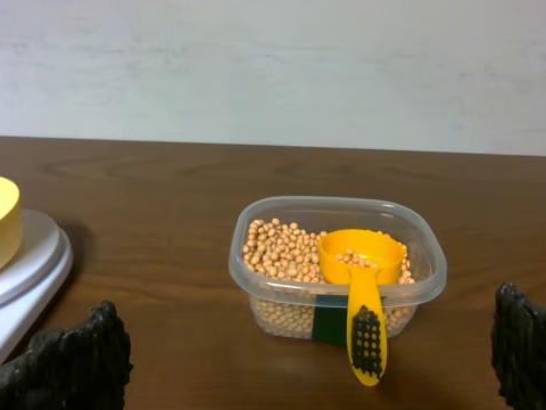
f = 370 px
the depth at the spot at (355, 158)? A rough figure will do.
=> 0.59 meters
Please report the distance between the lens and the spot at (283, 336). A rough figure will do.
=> 0.29 meters
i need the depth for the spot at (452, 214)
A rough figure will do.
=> 0.45 meters
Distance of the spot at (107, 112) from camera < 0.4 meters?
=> no
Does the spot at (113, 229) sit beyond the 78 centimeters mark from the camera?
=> no
